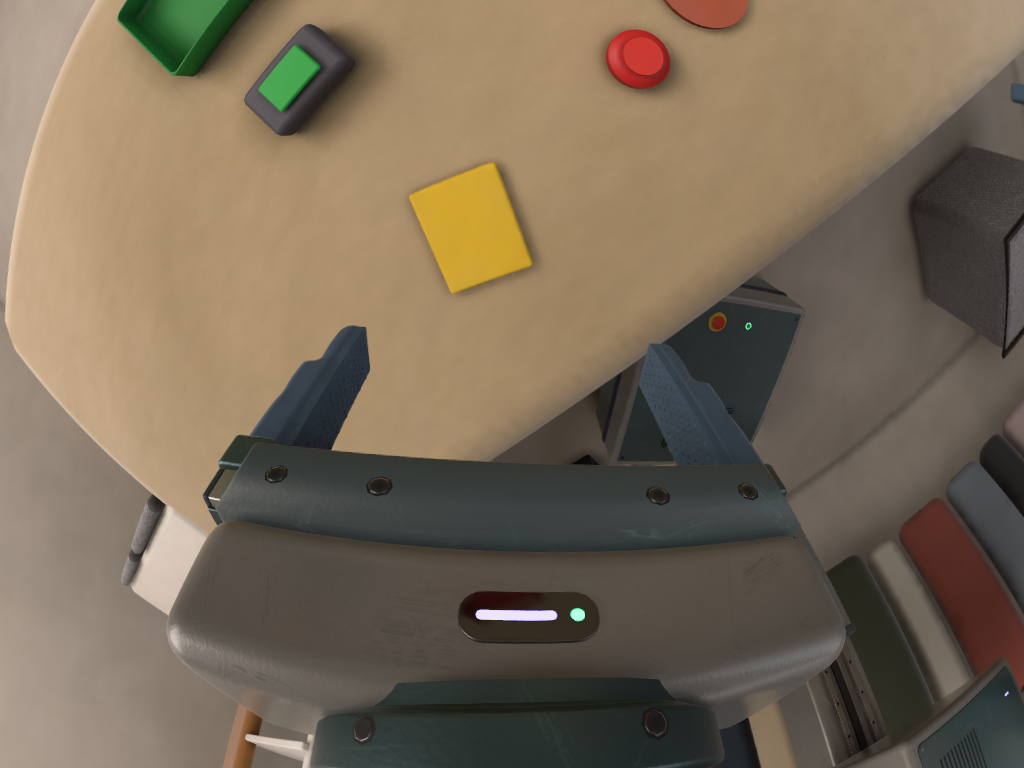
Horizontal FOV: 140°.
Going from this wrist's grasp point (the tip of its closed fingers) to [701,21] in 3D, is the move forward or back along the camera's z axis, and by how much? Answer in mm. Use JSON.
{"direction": "forward", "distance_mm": 75}

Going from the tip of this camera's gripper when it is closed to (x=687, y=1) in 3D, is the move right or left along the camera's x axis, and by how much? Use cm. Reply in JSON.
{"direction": "right", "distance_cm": 15.1}

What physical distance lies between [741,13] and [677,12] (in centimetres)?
6.6

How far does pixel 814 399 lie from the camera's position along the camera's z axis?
1.331 m

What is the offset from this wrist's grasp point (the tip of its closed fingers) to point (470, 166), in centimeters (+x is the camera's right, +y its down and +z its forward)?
(-3.3, -17.2, 15.7)

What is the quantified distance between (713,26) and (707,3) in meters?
0.023

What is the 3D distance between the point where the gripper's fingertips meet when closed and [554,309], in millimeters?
241

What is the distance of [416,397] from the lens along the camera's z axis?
0.444 meters

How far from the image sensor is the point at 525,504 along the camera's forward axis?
0.228ft

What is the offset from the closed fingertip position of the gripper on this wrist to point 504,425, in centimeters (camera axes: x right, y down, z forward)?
(-0.7, 5.8, 31.0)

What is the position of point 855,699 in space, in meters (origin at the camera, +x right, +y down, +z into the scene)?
(0.530, 0.487, 0.357)

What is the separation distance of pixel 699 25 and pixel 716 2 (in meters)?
0.033

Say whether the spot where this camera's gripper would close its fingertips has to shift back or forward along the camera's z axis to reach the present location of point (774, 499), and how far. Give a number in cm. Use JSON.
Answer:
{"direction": "back", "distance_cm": 9.2}

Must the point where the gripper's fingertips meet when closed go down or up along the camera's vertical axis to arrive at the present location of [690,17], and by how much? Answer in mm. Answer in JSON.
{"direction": "up", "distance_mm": 301}

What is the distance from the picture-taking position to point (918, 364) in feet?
4.112

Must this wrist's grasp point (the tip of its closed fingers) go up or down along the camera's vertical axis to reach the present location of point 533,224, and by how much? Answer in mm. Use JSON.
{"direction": "up", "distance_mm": 129}

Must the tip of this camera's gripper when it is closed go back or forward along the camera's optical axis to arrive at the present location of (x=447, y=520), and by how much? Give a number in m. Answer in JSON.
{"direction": "back", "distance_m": 0.098}

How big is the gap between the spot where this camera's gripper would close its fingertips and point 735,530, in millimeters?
113

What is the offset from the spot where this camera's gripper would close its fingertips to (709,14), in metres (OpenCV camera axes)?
(0.172, -0.308, 0.070)

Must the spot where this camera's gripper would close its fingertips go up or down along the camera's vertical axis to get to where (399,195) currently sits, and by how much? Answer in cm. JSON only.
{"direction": "up", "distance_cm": 15.3}
